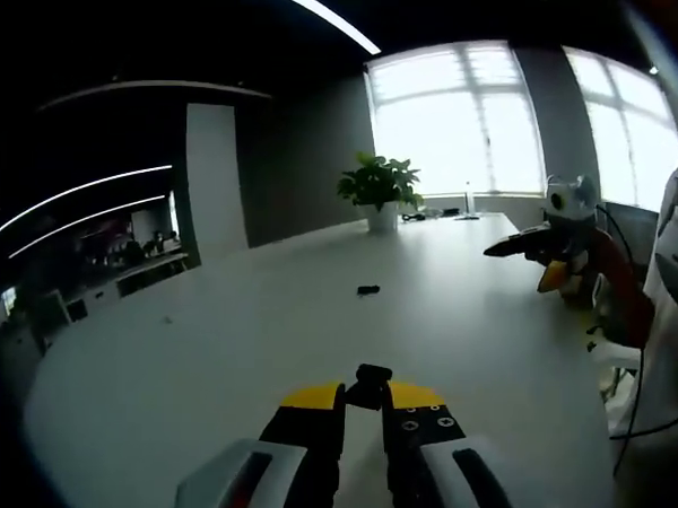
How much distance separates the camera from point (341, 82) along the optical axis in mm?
2466

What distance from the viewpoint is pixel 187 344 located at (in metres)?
0.264

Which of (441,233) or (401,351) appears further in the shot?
(441,233)

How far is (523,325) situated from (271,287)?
43.4 cm

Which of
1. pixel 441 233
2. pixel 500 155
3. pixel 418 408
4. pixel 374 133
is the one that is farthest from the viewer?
pixel 374 133

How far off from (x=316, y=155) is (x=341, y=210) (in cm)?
82.5

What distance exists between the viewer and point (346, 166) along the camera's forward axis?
2.754 m

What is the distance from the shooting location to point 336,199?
295.4 cm

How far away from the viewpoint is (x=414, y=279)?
39.2cm

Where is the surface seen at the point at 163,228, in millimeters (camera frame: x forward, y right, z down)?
(4130, -3801, -627)

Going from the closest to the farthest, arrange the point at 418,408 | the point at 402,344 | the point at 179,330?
the point at 418,408, the point at 402,344, the point at 179,330

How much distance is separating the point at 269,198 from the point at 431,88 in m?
2.776

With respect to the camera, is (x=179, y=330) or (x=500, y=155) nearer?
(x=179, y=330)

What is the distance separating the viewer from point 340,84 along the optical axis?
2484 mm

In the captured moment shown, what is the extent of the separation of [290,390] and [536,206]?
2432 millimetres

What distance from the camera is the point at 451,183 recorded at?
2.179 meters

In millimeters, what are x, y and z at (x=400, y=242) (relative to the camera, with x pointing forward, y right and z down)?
(734, 193, -39)

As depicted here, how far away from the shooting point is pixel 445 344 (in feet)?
0.657

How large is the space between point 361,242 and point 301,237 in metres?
0.489

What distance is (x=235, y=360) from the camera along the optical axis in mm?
225

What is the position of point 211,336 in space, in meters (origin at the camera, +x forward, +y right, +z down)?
(0.282, -0.177, 0.110)

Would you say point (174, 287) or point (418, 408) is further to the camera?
point (174, 287)

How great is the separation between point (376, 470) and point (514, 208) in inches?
94.70
